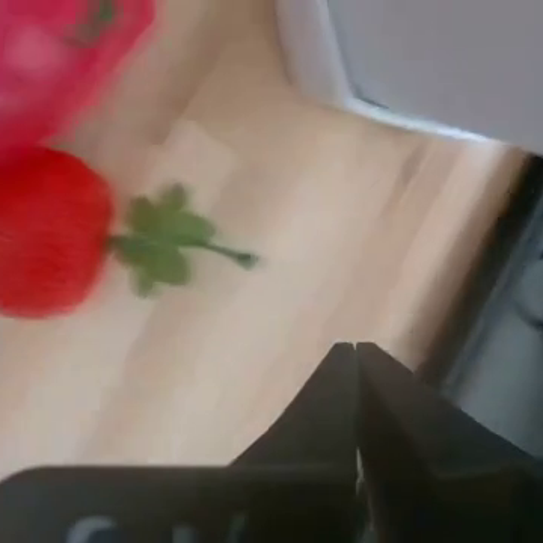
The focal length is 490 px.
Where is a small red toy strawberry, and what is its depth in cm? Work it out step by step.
Pixel: (6, 240)
Endpoints: (53, 149), (85, 297)
Apparent span = √((85 − 53)² + (297 − 149)²) = 151 px
Physical span ≈ 3.2 cm
Distance = focal length × physical span ÷ apparent span = 490 × 3.2 ÷ 151 = 10.4 cm
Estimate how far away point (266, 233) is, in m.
0.168
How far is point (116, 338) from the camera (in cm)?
14.6
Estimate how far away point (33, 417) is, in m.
0.137
